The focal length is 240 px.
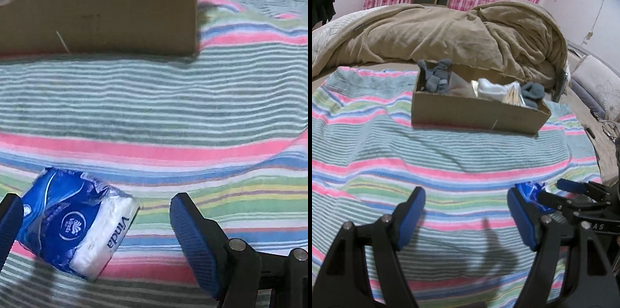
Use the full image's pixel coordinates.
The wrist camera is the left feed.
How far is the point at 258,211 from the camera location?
0.365 feet

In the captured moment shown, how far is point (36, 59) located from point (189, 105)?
142 mm

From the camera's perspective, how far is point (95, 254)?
0.114 m

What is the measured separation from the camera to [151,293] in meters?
0.098

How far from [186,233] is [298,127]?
111 millimetres

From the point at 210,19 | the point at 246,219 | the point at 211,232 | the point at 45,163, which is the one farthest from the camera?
the point at 210,19

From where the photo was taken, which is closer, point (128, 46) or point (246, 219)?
point (246, 219)

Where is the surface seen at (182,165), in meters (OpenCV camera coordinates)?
(0.019, 0.008, 0.154)

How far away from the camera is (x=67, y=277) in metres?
0.115

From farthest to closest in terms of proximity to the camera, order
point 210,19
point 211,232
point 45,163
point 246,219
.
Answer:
point 210,19 → point 45,163 → point 246,219 → point 211,232

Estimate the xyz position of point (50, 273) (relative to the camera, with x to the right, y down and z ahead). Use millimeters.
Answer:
(-55, 71, 118)

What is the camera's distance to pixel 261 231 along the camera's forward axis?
0.106 m

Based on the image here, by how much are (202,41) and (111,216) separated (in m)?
0.152

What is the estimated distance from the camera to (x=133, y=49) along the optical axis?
0.180 m

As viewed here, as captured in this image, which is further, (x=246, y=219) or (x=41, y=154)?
(x=41, y=154)

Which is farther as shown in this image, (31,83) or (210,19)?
(210,19)

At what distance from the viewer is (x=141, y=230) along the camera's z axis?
0.128m

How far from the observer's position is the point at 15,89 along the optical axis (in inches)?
6.97

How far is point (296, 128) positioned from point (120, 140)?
0.412 ft

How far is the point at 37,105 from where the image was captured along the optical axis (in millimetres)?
172

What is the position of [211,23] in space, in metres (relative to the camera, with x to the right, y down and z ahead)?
(0.058, -0.115, 0.193)

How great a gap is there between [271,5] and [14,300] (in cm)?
37.8

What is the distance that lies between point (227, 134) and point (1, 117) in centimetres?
18.2
